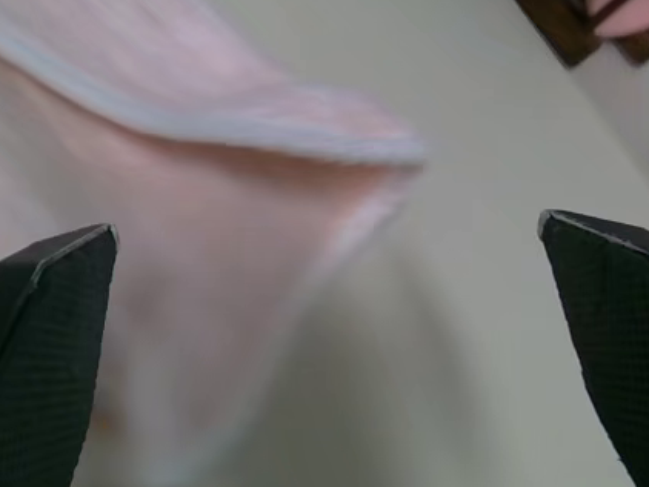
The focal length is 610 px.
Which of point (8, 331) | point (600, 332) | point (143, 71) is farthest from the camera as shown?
point (143, 71)

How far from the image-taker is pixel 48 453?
70mm

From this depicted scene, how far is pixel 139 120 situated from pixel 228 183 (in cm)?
2.9

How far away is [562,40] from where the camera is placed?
36.7cm

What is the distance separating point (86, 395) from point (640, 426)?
73 millimetres

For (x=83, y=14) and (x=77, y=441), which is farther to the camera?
(x=83, y=14)

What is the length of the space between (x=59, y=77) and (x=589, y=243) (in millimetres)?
130

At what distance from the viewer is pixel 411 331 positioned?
0.18 metres

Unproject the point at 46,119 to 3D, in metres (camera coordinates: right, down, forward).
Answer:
(-0.070, -0.031, 0.145)

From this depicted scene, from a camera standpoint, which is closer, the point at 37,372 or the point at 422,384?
the point at 37,372

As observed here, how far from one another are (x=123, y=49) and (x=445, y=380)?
0.14 m

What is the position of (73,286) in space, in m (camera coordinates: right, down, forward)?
(-0.034, 0.006, 0.079)

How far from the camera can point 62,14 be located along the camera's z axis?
0.17 m

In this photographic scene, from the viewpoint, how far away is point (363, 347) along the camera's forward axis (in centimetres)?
16.9

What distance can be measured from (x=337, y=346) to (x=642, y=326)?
0.305 feet

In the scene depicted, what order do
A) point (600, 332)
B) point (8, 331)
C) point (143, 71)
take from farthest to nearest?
point (143, 71)
point (600, 332)
point (8, 331)

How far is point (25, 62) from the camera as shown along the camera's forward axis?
147mm

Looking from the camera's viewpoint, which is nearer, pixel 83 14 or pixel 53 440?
pixel 53 440

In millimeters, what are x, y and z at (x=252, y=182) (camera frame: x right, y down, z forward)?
(-18, -16, 153)

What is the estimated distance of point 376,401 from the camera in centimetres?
16.4

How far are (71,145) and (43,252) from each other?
3.05 inches

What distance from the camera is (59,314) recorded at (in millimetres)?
74

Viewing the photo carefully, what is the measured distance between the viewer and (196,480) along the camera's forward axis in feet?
0.41
